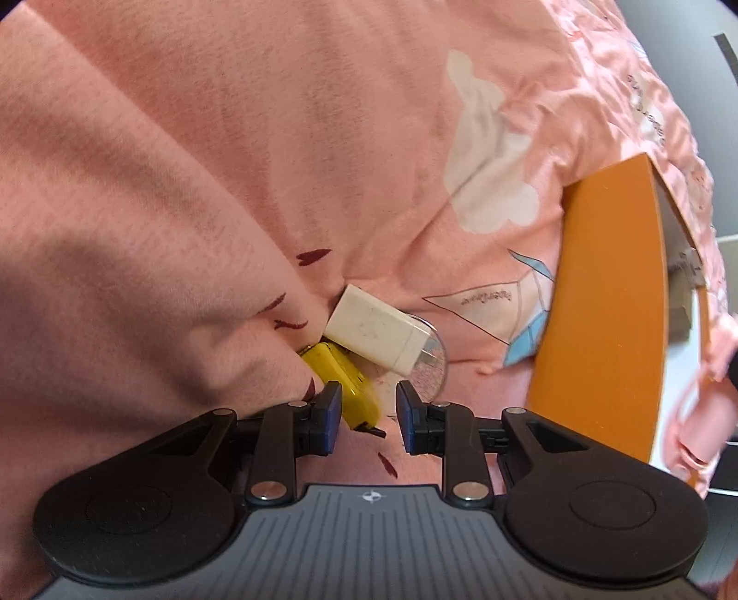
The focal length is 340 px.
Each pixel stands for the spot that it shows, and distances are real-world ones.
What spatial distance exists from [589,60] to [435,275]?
47.4 cm

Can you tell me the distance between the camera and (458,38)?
18.8cm

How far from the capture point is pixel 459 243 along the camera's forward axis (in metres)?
0.228

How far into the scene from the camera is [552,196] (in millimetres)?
263

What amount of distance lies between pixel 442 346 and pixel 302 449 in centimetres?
15.5

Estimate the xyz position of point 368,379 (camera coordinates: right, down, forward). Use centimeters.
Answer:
(-0.1, 4.2, 20.6)

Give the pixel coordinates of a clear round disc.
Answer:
(431,369)

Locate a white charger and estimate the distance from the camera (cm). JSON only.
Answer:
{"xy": [375, 330], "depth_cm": 19.3}

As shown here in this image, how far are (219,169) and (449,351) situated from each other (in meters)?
0.199

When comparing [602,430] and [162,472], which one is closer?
[162,472]

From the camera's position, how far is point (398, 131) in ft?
0.457

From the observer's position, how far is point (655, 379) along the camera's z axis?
0.509 feet

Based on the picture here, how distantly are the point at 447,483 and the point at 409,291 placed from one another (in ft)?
0.555

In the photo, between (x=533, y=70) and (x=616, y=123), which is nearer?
(x=533, y=70)

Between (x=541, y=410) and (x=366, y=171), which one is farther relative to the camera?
(x=541, y=410)

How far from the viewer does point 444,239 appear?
22.5cm

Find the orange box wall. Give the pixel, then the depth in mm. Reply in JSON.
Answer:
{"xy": [604, 300], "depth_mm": 217}

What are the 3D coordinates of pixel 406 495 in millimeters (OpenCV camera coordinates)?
(7, 36, 60)

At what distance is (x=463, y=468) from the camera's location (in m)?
0.068

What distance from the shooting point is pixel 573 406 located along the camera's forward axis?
0.208 meters
